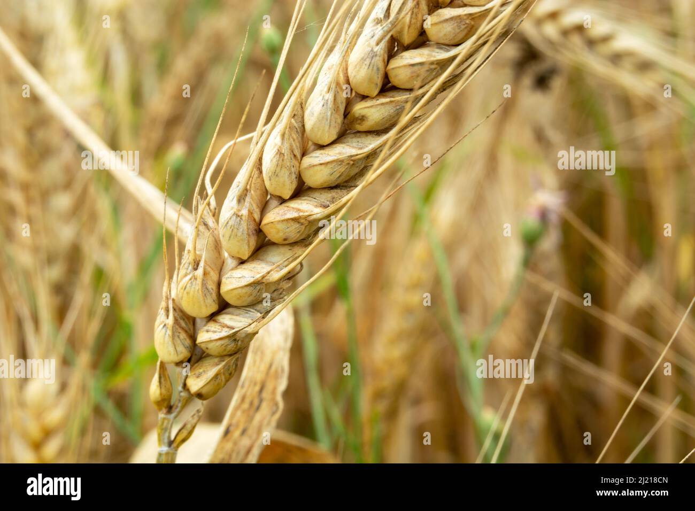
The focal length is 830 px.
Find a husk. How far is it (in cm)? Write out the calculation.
Location: (201, 269)
Opposite edges: (196, 316), (207, 208)
Size in the image = √((207 - 196)² + (316 - 208)²) = 109 px
Actual size ≈ 1.0 cm
Distance from the camera = focal length · actual size / size in the image = 830 · 1.0 / 109 = 7.6 cm
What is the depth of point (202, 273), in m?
0.07
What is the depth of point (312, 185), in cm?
7.7
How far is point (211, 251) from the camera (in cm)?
7.7
